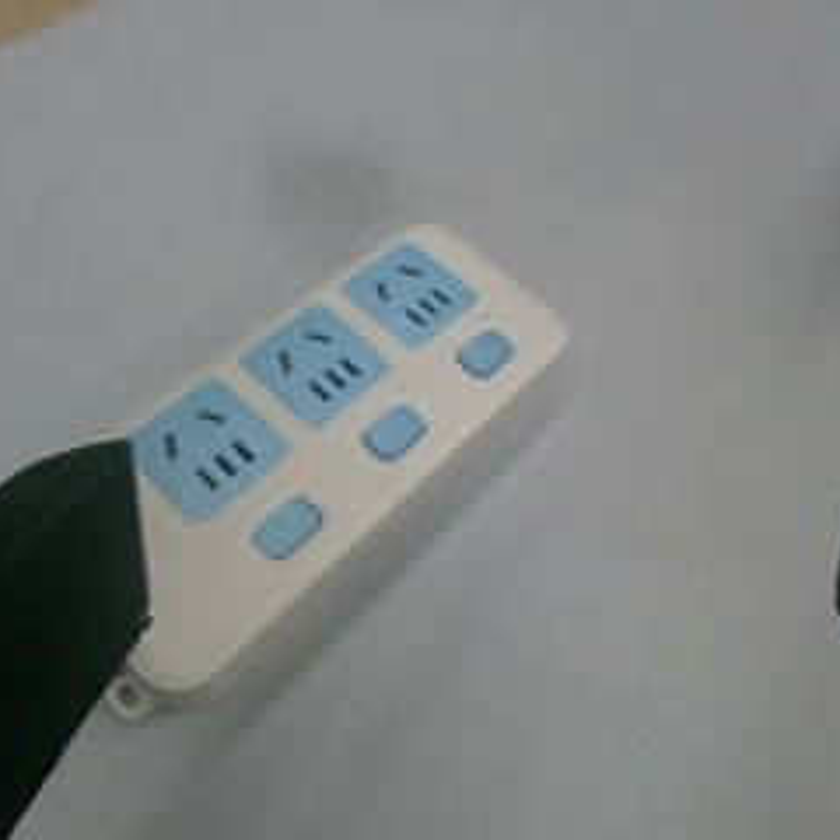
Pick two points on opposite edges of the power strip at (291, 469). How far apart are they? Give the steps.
Physical span ≈ 7.2 cm
Edge pixels: (196, 372), (368, 547)
Span in pixels = √((368 - 196)² + (547 - 372)²) = 245 px
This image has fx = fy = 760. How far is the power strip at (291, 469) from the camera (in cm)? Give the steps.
Distance = focal length · physical span / span in pixels = 760 · 7.2 / 245 = 22.3 cm
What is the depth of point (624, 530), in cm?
25.0
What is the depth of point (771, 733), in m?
0.223
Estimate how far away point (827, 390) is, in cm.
29.4
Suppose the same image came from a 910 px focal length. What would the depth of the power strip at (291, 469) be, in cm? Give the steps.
Distance = focal length · physical span / span in pixels = 910 · 7.2 / 245 = 26.7 cm
